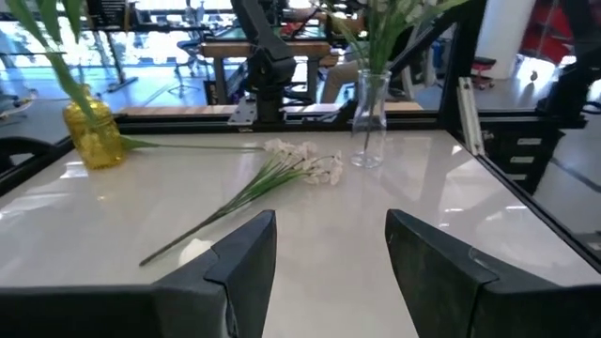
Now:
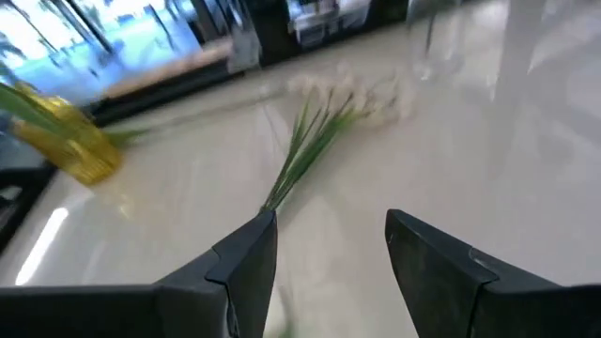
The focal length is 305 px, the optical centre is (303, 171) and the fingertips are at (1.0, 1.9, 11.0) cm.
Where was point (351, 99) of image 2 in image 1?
[302, 162]
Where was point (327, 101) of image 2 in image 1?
[286, 158]
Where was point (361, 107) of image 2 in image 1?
[307, 168]
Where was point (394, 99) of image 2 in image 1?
[330, 170]
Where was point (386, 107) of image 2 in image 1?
[324, 173]
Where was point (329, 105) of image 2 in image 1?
[287, 161]
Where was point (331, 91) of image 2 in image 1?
[290, 153]
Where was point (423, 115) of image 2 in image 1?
[348, 186]
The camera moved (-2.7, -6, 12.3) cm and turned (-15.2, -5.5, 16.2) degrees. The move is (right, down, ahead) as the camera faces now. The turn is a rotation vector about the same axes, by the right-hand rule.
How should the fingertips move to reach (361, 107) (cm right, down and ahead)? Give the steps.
Same point in image 1: (307, 168)
Lens distortion: small
With the camera's turn undone = (307, 168) rotated by (15.2, 5.5, -16.2) degrees = (324, 80)
Parallax in x = 324 - 361 = -37 px
Pixels from centre = 324 - 303 = 21 px
Depth = (focal length * move right - pixels from centre * move ahead) / parallax = (305 * (-2.7) - 21 * 12.3) / (-37) = (-823.5 - 258.3) / (-37) = -1081.8 / (-37) = 29.2 cm
Right of the camera = (x - centre x) * depth / focal length = (361 - 303) * 29.2 / 305 = 5.6 cm
Down from the camera = (y - centre y) * depth / focal length = (107 - 171) * 29.2 / 305 = -6.1 cm
Offset = (right, down, depth) - fingertips = (5.6, -6.1, 29.2) - (1.0, 1.9, 11.0) = (4.6, -8.0, 18.2) cm
Would closing now pinch that exact spot? no
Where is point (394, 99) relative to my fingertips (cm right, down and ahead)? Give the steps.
Same point in image 1: (330, 170)
Lens distortion: small
With the camera's turn undone = (330, 170) rotated by (15.2, 5.5, -16.2) degrees = (348, 75)
Parallax in x = 348 - 394 = -46 px
Pixels from centre = 348 - 303 = 45 px
Depth = (focal length * move right - pixels from centre * move ahead) / parallax = (305 * (-2.7) - 45 * 12.3) / (-46) = (-823.5 - 553.5) / (-46) = -1377 / (-46) = 29.9 cm
Right of the camera = (x - centre x) * depth / focal length = (394 - 303) * 29.9 / 305 = 8.9 cm
Down from the camera = (y - centre y) * depth / focal length = (99 - 171) * 29.9 / 305 = -7.1 cm
Offset = (right, down, depth) - fingertips = (8.9, -7.1, 29.9) - (1.0, 1.9, 11.0) = (7.9, -9.0, 18.9) cm
Would closing now pinch that exact spot? no
